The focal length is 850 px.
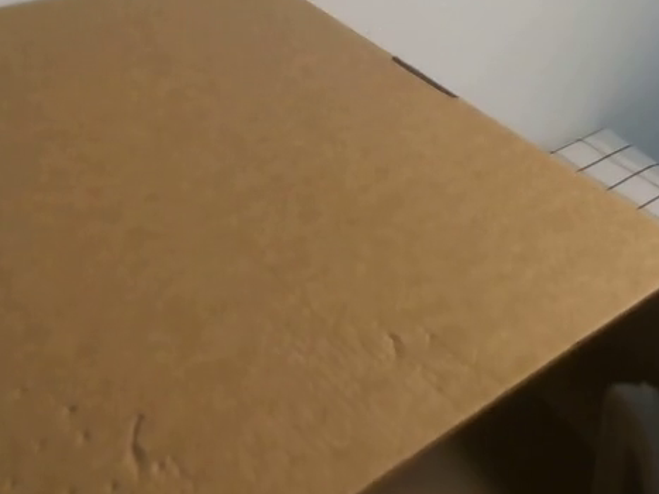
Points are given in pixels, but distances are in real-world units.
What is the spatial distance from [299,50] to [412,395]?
0.773 ft

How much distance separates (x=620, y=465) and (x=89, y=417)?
192mm

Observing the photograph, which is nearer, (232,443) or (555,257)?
(232,443)

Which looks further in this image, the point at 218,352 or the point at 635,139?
the point at 635,139

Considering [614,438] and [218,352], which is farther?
[218,352]

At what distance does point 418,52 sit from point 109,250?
400mm

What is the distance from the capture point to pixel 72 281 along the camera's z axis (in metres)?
0.306

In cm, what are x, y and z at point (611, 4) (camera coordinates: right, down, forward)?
(26.1, -22.4, 79.8)

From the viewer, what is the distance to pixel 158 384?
0.274 meters

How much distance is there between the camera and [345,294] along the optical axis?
317 millimetres

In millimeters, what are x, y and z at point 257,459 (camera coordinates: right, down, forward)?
(-21, 63, 254)

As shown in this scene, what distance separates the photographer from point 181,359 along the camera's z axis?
0.929ft

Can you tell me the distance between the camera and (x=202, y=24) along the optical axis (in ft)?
1.515

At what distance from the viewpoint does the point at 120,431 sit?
25.8cm

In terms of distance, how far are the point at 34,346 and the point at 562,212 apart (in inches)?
8.75

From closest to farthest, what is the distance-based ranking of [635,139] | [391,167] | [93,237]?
[93,237], [391,167], [635,139]

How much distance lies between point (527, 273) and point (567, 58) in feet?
1.710

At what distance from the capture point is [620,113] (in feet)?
3.052

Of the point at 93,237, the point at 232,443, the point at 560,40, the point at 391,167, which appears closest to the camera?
the point at 232,443

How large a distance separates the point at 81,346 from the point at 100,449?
4.3 centimetres

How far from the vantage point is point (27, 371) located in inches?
10.69

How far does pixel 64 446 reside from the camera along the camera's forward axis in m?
0.251

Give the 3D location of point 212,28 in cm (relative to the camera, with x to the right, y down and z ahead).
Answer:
(-6.2, -11.6, 46.0)
